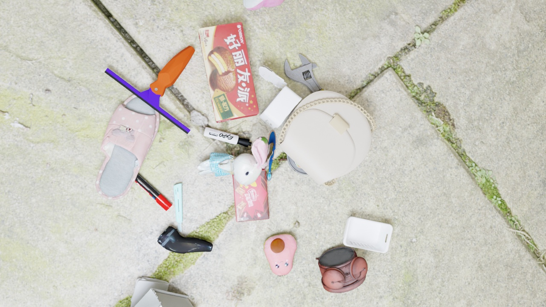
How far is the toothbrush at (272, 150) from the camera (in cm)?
104.5
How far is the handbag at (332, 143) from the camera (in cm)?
98.7
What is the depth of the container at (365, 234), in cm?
107.4
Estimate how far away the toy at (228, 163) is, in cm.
97.8
